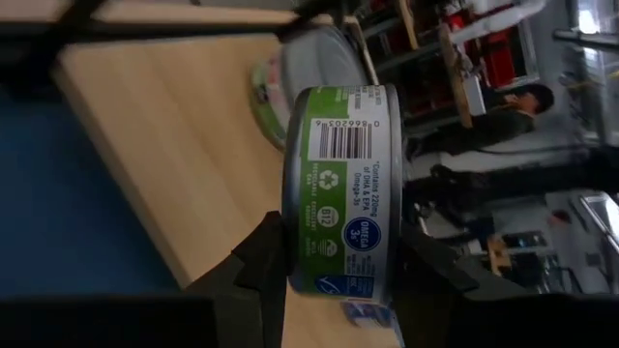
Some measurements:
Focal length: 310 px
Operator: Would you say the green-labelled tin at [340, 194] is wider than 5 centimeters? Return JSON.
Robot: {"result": false}
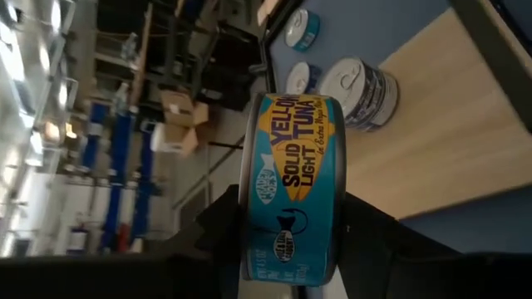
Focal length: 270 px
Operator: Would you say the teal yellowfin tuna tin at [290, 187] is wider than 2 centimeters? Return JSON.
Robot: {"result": true}
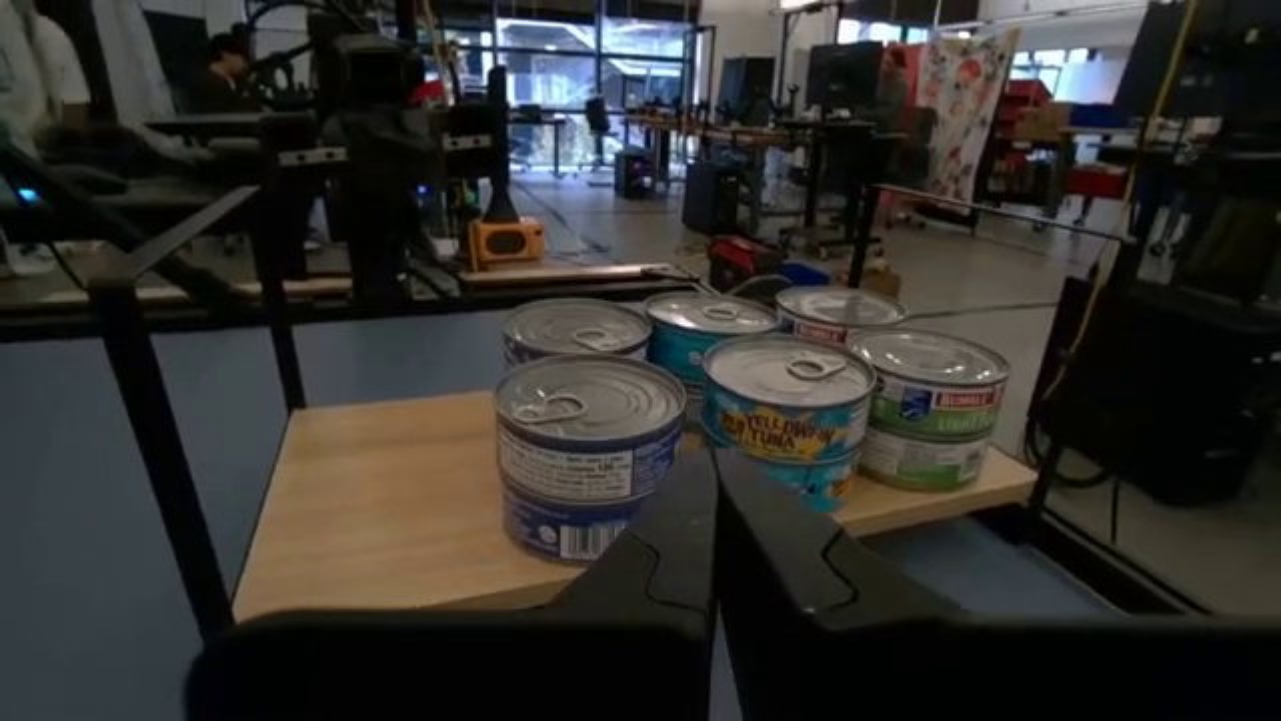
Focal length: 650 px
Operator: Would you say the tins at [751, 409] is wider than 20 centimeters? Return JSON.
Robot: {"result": false}
